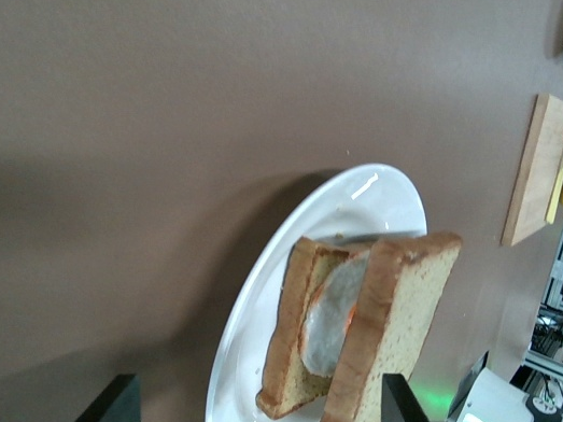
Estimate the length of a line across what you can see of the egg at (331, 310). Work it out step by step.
True size ≈ 6.9 cm
Opposite edges: (310, 373), (348, 261)
Size in pixels = √((348 - 310)² + (373 - 261)²) = 118 px
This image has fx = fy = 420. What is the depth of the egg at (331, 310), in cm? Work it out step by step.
Distance = focal length × true size / size in pixels = 420 × 6.9 / 118 = 24.6 cm
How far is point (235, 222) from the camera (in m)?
0.212
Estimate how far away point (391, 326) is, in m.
0.221
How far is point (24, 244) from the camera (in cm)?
14.1
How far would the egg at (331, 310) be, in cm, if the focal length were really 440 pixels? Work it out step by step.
Distance = focal length × true size / size in pixels = 440 × 6.9 / 118 = 25.7 cm
